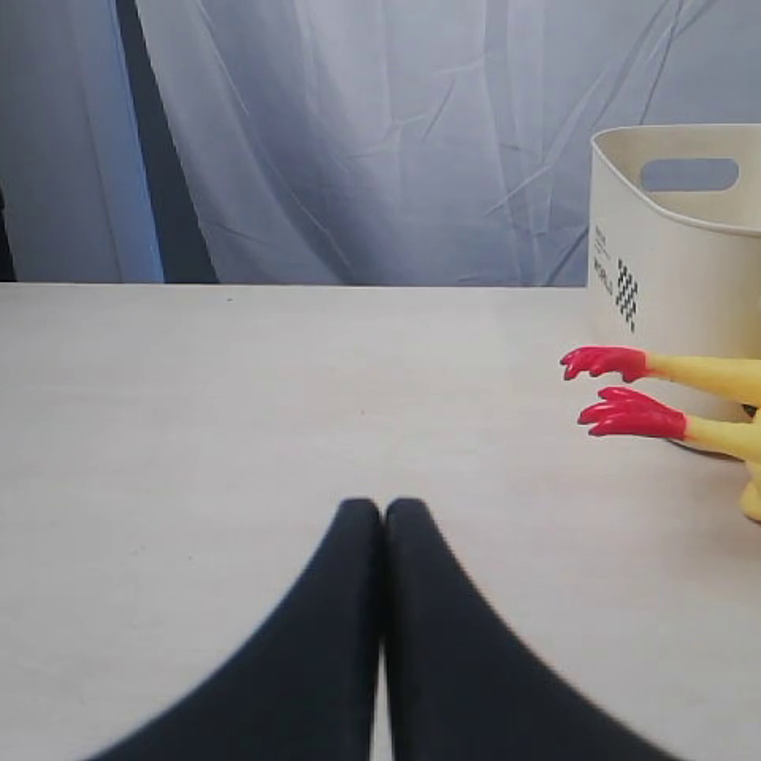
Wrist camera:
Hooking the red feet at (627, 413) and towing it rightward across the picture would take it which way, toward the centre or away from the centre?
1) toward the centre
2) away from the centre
2) away from the centre
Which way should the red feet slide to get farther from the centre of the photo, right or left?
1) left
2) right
2) right
